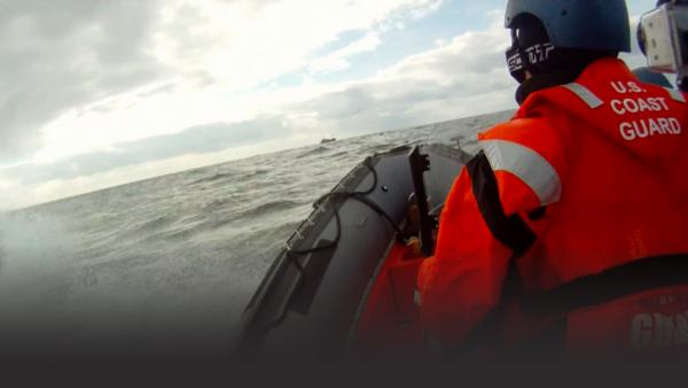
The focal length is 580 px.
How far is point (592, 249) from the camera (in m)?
1.326
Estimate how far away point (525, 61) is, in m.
1.560
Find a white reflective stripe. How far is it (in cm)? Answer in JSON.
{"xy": [525, 168], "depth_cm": 128.4}
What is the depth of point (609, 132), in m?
1.308
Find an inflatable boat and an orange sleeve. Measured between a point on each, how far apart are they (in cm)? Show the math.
Inflatable boat: pixel (356, 262), depth ≈ 271.6 cm
Orange sleeve: pixel (461, 269), depth ≈ 144.0 cm
Gap across the image ≈ 26.8 cm
Depth gap = 271.6 − 144.0 = 127.6 cm
Straight-line distance = √(gap across the image² + depth gap²) = √(26.8² + 127.6²) = 130.4 cm
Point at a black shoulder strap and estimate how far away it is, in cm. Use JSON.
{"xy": [495, 210], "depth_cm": 134.1}
